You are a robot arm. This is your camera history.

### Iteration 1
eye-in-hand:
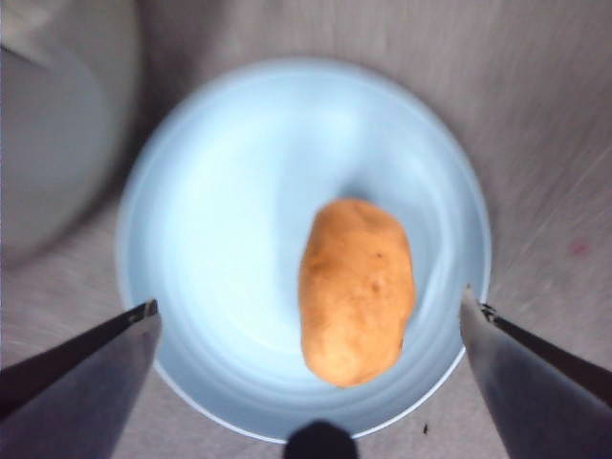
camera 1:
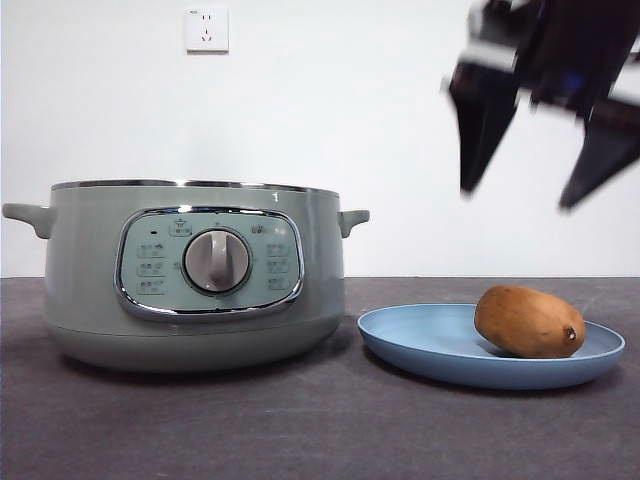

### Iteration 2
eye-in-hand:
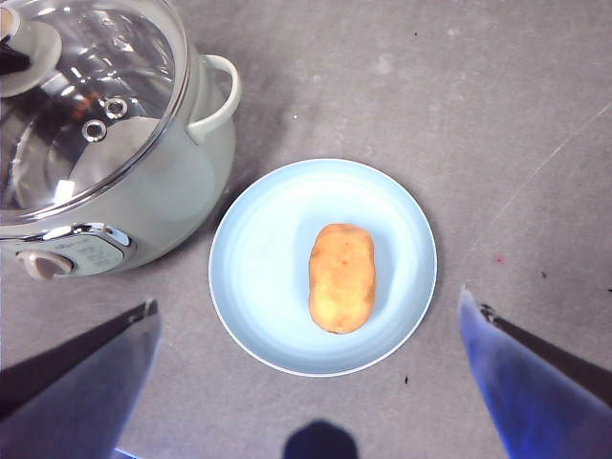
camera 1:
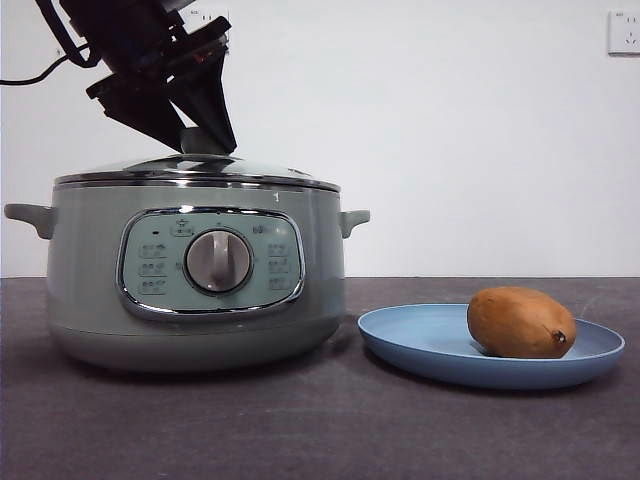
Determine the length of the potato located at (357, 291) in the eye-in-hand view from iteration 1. 91 mm
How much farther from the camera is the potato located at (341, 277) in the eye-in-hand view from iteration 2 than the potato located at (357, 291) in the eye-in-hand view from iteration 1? 136 mm
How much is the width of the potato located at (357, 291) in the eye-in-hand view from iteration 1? 57 mm
